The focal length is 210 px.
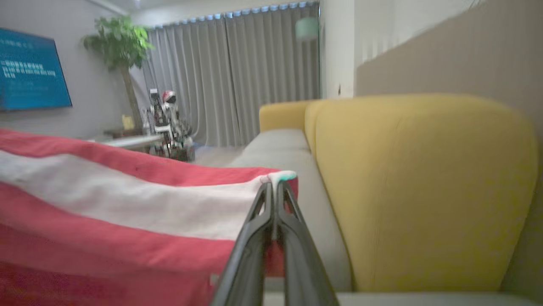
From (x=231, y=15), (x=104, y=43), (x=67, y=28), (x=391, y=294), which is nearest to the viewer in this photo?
(x=391, y=294)

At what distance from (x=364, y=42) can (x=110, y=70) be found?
3263mm

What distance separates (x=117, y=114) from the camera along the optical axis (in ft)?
9.683

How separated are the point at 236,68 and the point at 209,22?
2.638 ft

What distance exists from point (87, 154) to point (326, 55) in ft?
9.418

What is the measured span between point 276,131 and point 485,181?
2.185 m

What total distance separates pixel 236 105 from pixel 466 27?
10.807 ft

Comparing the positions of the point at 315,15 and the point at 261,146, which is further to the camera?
the point at 315,15

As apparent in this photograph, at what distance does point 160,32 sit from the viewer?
340.8cm

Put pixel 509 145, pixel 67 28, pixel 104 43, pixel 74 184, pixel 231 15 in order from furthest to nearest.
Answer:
pixel 231 15, pixel 104 43, pixel 67 28, pixel 509 145, pixel 74 184

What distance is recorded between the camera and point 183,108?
12.183 ft

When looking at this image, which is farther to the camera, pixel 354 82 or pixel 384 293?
pixel 354 82

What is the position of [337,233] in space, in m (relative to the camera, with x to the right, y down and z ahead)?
(0.188, 0.230, 0.604)

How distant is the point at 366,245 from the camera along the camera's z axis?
45.5cm

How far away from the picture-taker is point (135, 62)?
9.581 feet

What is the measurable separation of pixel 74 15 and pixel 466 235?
3.847 meters

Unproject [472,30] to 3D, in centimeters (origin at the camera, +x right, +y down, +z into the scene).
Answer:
(51.1, -31.2, 51.4)

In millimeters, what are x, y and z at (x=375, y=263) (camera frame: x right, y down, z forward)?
(217, 231, 439)

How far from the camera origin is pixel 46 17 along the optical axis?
6.817 feet

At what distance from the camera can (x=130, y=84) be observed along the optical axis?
3010mm

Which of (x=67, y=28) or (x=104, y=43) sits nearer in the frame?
(x=67, y=28)

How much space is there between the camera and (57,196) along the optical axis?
144 mm

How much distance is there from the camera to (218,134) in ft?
12.307
